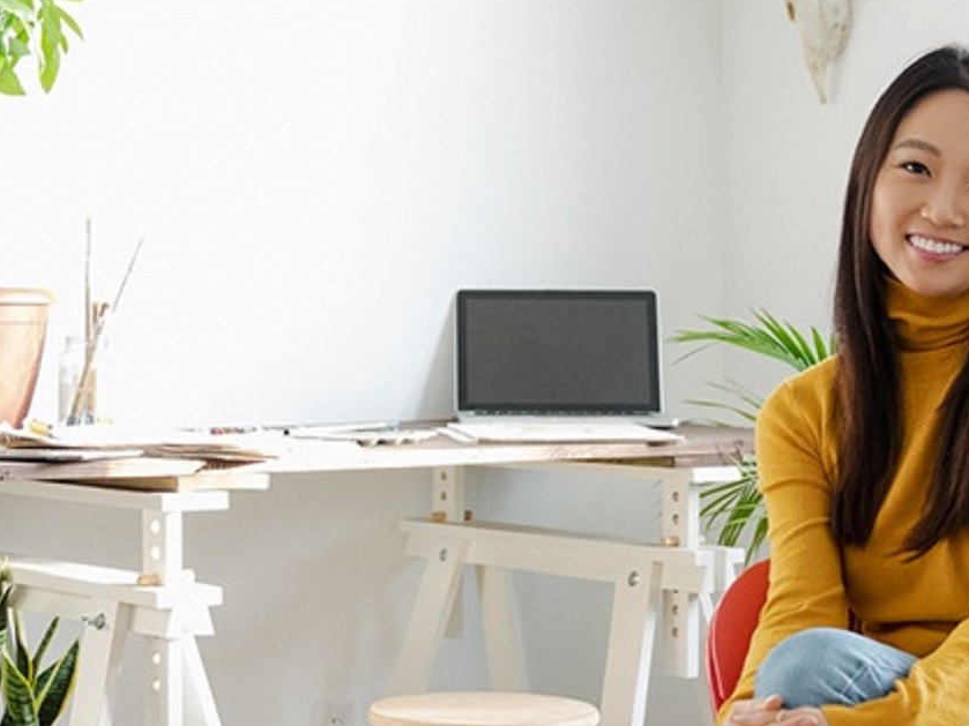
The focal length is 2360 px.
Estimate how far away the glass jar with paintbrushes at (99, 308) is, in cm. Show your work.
Opposite edges: (94, 219), (69, 427)
Real span ≈ 27.2 cm
Span in the image = √((94 − 69)² + (427 − 219)²) = 209 px
Distance from the camera = focal length × real span ÷ span in the image = 2360 × 27.2 ÷ 209 = 307.1 cm
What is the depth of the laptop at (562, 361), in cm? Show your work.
Opposite edges: (453, 361), (660, 361)
Real span ≈ 31.4 cm
Span in the image = 660 − 453 = 207 px
Distance from the camera = focal length × real span ÷ span in the image = 2360 × 31.4 ÷ 207 = 358.0 cm
